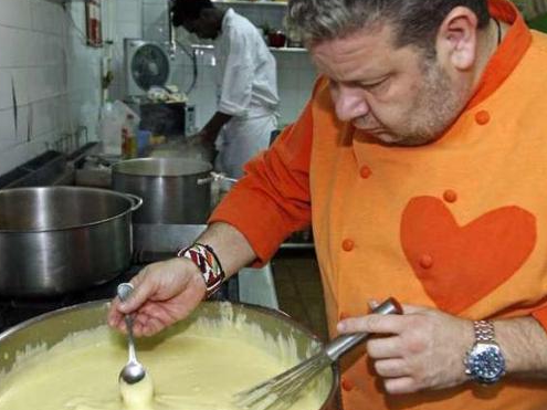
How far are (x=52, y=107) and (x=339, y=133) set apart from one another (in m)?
2.00

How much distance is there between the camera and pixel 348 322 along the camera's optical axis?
0.78m

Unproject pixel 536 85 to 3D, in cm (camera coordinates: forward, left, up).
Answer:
(87, -36, 17)

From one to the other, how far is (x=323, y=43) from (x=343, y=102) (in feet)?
0.31

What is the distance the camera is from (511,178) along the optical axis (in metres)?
0.86

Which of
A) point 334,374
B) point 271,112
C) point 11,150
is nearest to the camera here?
point 334,374

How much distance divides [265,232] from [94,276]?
393 mm

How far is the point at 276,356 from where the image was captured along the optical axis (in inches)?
41.8

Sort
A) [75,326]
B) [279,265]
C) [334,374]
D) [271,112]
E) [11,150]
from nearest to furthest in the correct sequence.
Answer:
[334,374] < [75,326] < [11,150] < [271,112] < [279,265]

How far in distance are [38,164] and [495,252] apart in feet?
6.24

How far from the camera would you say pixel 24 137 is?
2280 millimetres

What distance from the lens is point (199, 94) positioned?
5088mm

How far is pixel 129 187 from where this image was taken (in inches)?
73.9

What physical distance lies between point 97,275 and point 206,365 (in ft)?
1.20

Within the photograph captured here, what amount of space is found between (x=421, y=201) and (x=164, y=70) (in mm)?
3778

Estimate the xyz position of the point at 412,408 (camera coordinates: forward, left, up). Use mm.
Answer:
(946, -213, -312)

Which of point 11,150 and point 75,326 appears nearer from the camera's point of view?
point 75,326

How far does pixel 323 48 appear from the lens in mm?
819

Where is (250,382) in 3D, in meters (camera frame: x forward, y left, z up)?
(1.02, 0.04, -0.30)

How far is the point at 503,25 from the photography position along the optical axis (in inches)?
37.3

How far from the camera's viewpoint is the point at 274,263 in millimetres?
4628

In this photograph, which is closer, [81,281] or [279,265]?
[81,281]
